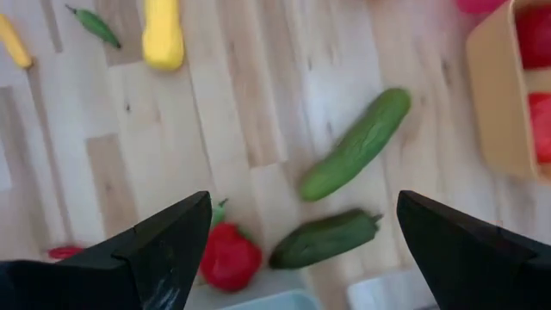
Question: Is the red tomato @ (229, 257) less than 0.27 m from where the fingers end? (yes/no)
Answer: Yes.

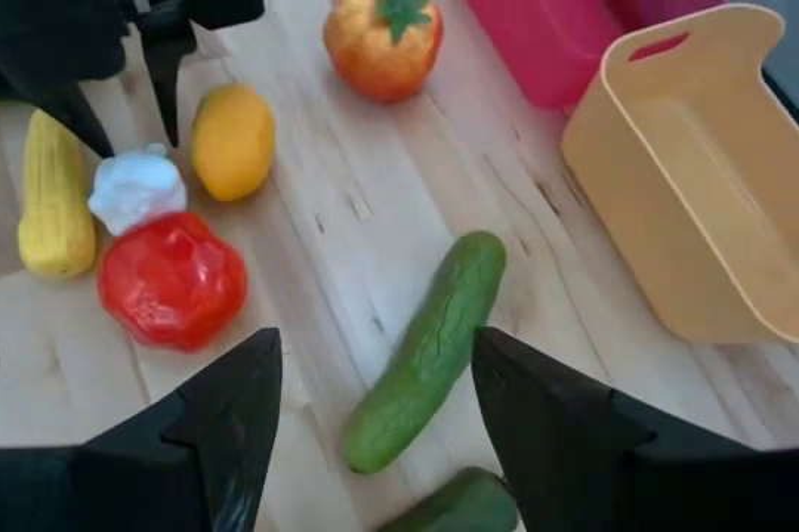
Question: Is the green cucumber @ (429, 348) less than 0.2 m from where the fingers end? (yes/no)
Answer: Yes.

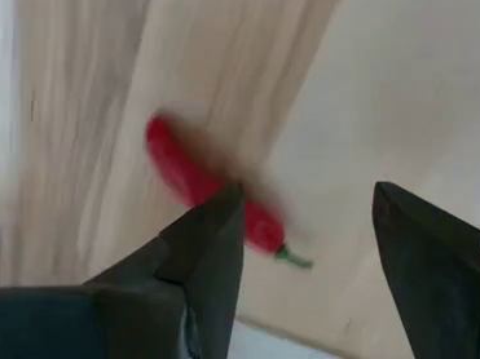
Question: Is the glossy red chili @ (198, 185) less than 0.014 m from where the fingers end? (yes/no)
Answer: No.

